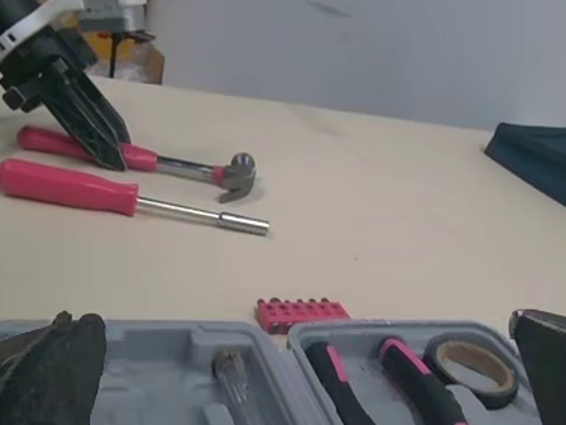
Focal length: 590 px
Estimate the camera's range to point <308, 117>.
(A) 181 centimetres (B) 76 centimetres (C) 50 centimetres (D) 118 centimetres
(B)
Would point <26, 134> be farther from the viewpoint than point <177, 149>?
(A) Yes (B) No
(B)
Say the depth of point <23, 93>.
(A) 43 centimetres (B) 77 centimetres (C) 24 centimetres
(A)
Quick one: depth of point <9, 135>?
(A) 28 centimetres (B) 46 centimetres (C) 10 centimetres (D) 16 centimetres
(B)
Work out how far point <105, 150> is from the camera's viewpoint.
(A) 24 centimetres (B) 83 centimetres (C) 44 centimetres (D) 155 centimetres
(C)
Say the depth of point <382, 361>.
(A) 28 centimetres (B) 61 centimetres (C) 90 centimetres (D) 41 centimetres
(A)
